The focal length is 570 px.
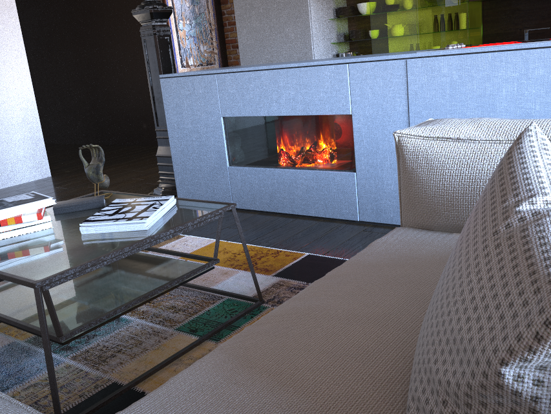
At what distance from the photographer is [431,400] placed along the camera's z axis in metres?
0.66

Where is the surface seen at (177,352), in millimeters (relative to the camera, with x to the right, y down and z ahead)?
(-303, 451, 1798)

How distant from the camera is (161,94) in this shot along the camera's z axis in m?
3.89

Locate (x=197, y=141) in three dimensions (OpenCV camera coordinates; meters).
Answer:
(-0.48, -0.41, 3.55)

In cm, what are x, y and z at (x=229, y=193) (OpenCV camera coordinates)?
(-28, -8, 350)

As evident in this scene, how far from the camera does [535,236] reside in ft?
1.91

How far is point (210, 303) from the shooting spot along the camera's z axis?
220cm

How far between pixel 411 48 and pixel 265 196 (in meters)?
2.75

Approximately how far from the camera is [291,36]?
5.65 metres

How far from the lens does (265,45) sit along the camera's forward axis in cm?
587

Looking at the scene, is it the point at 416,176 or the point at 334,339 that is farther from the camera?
the point at 416,176

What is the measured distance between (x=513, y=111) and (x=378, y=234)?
842 millimetres

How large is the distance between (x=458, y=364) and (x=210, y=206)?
4.89 feet

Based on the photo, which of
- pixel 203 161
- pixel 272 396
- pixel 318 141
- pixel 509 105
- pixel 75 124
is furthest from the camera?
pixel 75 124

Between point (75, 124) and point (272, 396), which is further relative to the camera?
point (75, 124)

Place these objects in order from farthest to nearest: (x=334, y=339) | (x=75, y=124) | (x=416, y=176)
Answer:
1. (x=75, y=124)
2. (x=416, y=176)
3. (x=334, y=339)

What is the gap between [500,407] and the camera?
21.4 inches

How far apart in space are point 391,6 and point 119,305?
14.4 feet

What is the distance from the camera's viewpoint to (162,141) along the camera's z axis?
158 inches

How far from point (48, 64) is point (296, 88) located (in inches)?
222

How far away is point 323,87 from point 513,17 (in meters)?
3.03

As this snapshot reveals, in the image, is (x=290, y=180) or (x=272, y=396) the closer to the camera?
(x=272, y=396)

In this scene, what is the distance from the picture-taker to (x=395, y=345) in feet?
3.18
